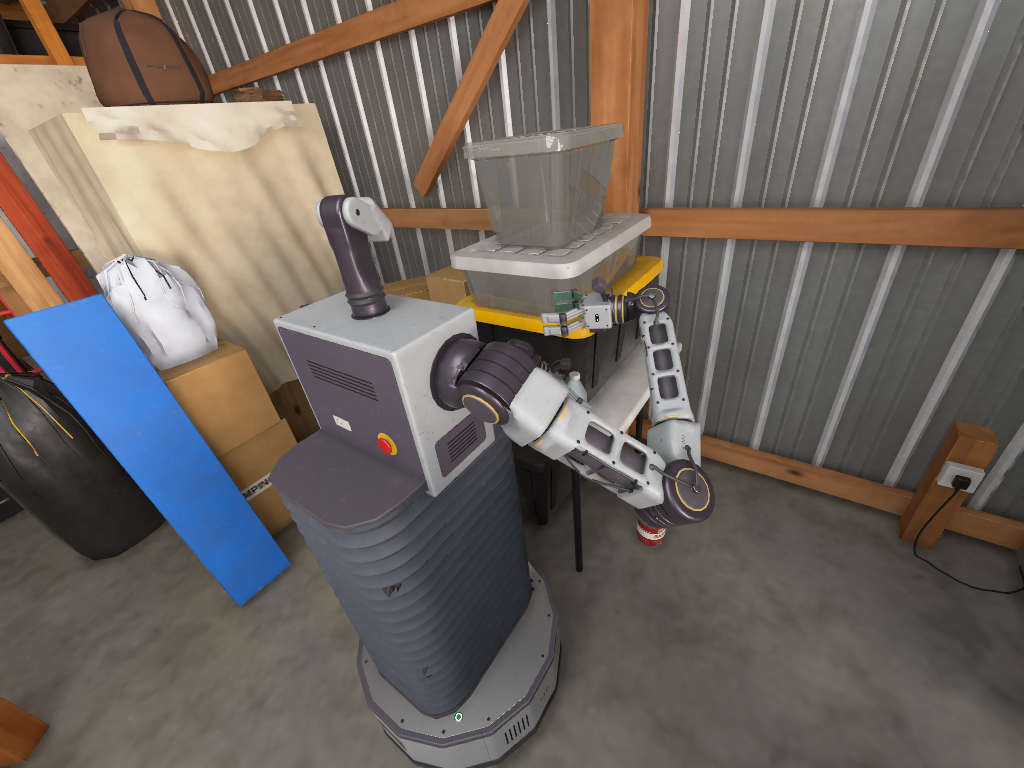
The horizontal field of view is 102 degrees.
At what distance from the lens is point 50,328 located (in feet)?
3.910

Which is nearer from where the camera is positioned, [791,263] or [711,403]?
[791,263]

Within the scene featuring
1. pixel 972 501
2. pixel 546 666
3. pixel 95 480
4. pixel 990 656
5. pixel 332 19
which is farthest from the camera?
pixel 332 19

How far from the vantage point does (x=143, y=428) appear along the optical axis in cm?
136.3

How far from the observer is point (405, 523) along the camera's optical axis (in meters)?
0.711

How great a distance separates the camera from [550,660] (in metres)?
1.114

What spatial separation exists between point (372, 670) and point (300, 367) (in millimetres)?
889

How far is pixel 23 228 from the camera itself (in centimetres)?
195.8

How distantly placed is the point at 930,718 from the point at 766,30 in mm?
1989

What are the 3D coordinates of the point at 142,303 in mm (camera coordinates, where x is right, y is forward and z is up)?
(-1272, 1426, 277)

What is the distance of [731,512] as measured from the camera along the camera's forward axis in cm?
175.2

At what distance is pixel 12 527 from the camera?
216.0cm

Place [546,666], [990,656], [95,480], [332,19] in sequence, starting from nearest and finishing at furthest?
1. [546,666]
2. [990,656]
3. [95,480]
4. [332,19]

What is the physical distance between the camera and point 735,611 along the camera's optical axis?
1.413 m

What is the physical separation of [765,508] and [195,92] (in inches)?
118.87

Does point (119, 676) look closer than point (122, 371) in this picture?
No

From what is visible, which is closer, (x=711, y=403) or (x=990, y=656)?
(x=990, y=656)

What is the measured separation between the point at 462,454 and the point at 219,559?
137.8cm

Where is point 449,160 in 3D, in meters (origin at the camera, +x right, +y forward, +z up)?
(-0.315, 2.088, 1.126)

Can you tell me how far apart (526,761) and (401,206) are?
254.6 centimetres

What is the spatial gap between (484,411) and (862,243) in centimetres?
140.6

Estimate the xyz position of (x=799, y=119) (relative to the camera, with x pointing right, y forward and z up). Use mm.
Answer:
(891, 1284, 820)

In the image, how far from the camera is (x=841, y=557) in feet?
5.030
